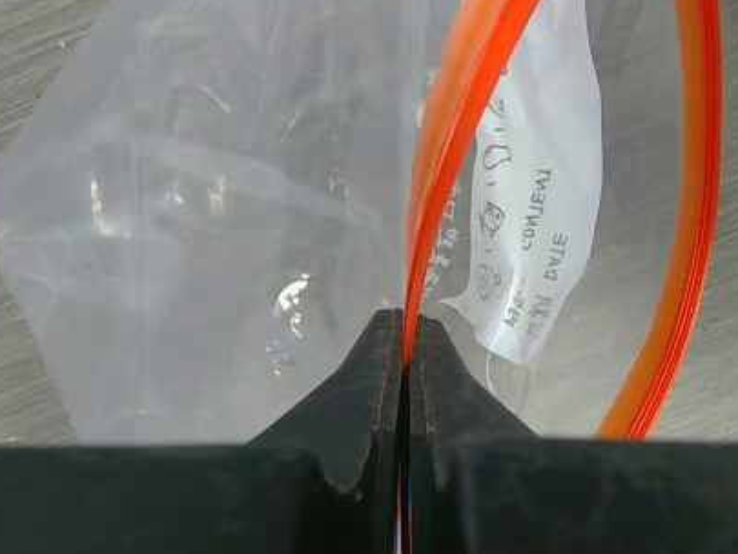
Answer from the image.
Prompt: Please compare the point at (283, 104) and the point at (361, 452) and say which is nearer to the camera.
Response: The point at (361, 452).

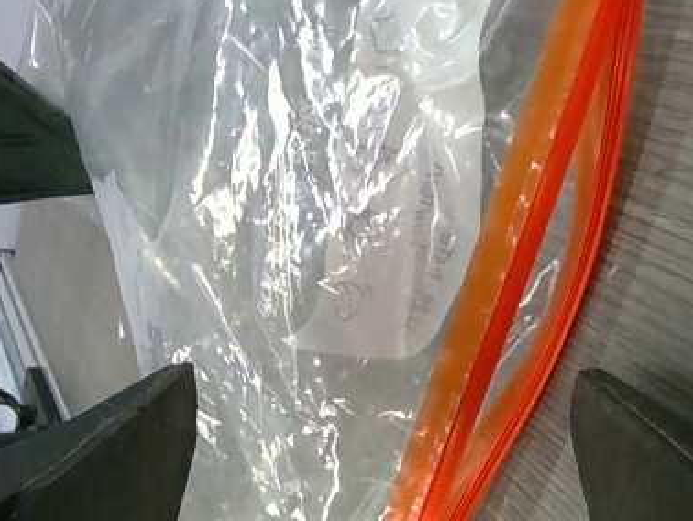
Prompt: Please compare the point at (349, 404) and the point at (580, 41) and say which is nearer to the camera.
Response: The point at (580, 41).

